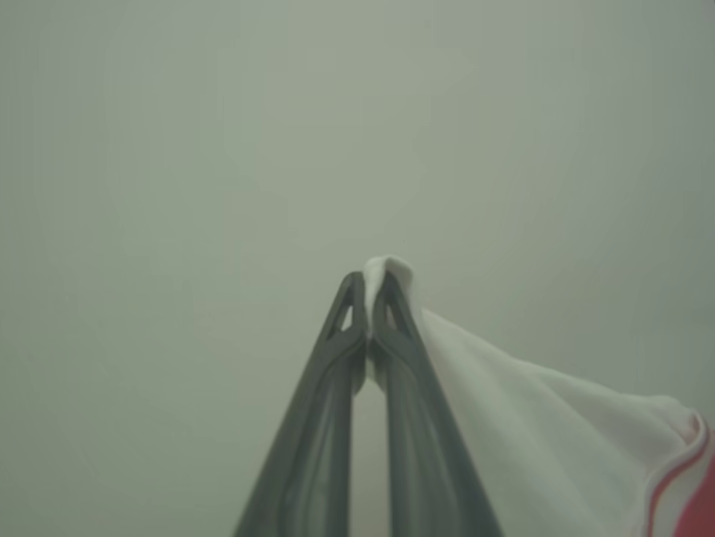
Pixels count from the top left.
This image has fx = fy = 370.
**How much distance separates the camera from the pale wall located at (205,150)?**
0.404m.

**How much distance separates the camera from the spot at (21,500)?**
0.355m.

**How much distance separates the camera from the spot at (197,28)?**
0.451m.

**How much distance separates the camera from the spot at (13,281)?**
0.376m.

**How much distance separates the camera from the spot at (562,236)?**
0.491m.

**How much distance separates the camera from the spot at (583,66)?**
0.509m.

